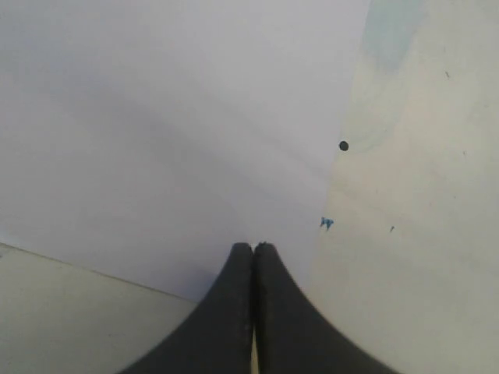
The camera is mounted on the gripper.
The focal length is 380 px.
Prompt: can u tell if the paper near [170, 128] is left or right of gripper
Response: left

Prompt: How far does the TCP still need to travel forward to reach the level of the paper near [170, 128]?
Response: 2.6 cm

